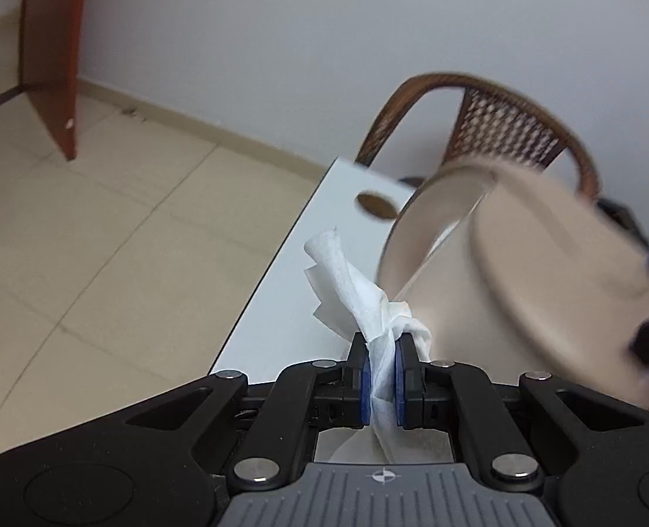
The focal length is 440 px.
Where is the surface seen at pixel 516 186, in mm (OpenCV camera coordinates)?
(80, -32, 171)

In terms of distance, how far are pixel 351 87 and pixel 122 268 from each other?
1125 mm

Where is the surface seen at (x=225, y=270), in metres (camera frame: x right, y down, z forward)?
(-0.339, 0.025, 1.482)

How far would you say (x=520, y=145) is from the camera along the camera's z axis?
1.313 metres

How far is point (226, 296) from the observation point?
1.402 metres

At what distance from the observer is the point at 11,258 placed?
120.8 centimetres

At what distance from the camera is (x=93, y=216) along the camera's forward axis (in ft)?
4.785

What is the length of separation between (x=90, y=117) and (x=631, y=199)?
261.2cm

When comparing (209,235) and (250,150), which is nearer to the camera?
(209,235)

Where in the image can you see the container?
(523, 272)

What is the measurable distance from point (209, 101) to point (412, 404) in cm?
203.0

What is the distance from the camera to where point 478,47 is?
1466 mm

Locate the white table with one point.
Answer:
[306, 260]

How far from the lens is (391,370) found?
0.420ft

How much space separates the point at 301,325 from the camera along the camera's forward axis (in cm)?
39.0

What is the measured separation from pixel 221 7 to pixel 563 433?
1957mm

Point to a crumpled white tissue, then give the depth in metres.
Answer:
(352, 283), 0.142 metres

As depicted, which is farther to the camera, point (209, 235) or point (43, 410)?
point (209, 235)

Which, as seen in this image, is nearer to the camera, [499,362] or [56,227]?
[499,362]

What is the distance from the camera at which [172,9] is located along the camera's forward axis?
1.650 metres
